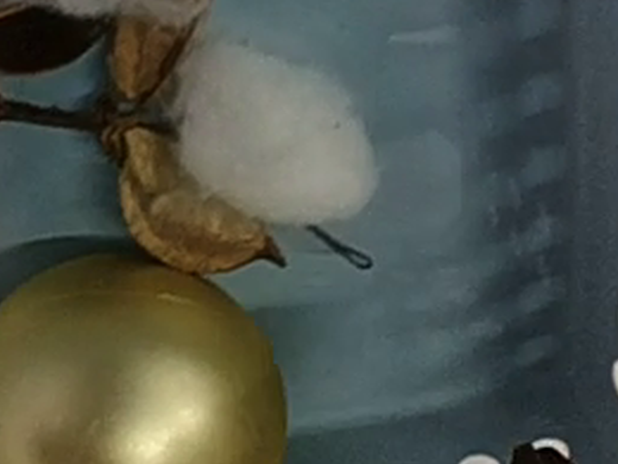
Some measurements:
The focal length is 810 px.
1. How far is pixel [108, 310] from where the picture was taken (cm)?
12.4 cm
2. What's farther from the viewpoint: pixel [117, 120] or pixel [555, 289]?
pixel [555, 289]
3. In the actual world, pixel [108, 310] is how far from pixel [222, 17] (cm)?
5.1 cm
4. From the camera, how far is pixel [376, 86] (cm)?
14.0 cm
5. For this image, determine the depth of pixel [429, 39]. Report lengths in cm.
13.7 cm
6. Estimate how far from the lens pixel [143, 236] is. Report lengths in cm.
13.3 cm
